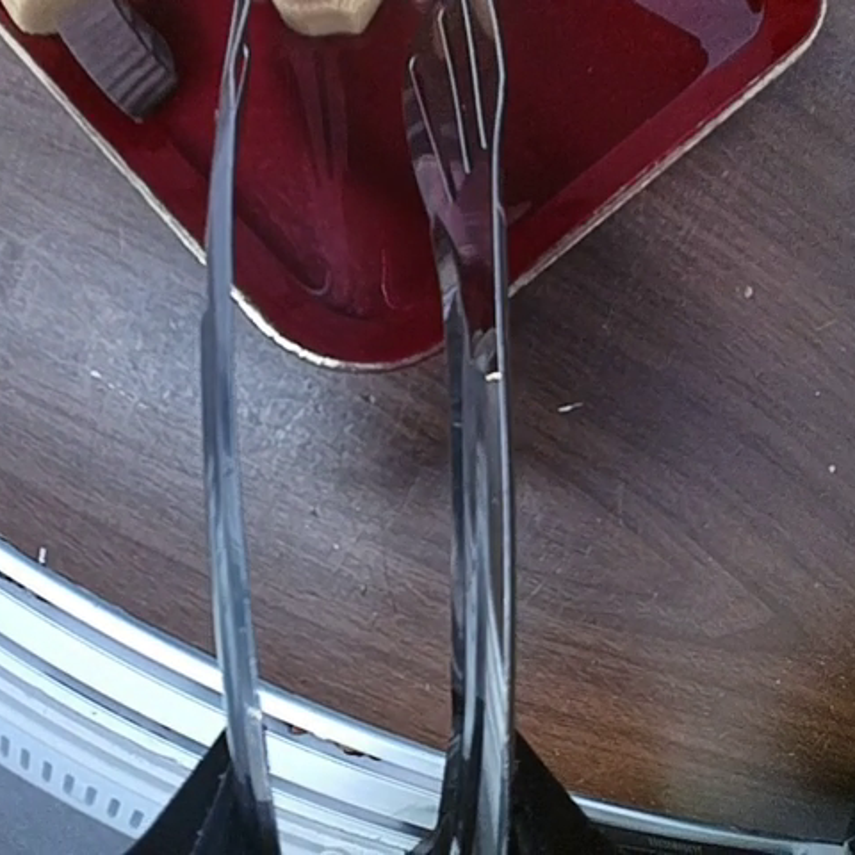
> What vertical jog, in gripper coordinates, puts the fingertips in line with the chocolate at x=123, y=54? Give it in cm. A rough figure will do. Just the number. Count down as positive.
-12
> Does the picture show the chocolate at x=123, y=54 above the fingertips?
yes
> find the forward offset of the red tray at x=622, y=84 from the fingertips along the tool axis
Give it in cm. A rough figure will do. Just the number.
8
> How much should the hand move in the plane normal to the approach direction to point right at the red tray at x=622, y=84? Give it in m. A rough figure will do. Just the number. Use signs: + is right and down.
(0.06, -0.11)
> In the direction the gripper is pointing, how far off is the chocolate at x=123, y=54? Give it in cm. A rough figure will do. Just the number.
7
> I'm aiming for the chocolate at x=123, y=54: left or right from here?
left
